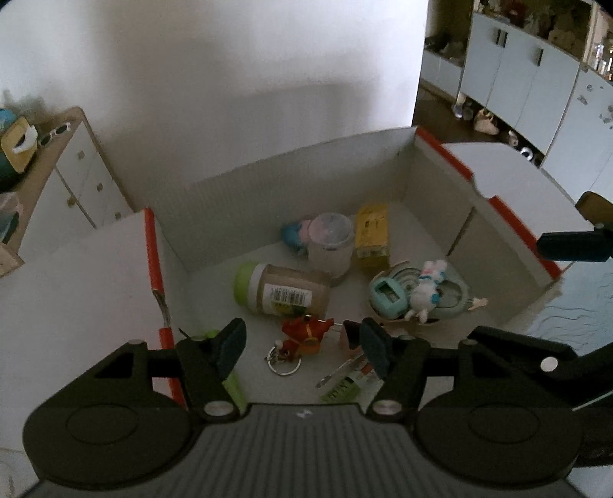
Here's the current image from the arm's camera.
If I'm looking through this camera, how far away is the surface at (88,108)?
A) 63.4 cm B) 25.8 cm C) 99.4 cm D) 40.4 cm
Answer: A
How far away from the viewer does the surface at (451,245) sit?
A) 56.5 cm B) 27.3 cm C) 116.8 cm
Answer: B
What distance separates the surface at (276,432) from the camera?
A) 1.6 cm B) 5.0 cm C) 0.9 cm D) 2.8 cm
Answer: B
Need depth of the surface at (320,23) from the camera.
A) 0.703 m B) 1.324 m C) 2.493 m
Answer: A
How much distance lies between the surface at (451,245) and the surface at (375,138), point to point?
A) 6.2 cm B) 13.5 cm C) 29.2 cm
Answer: B
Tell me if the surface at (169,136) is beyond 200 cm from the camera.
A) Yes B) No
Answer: B
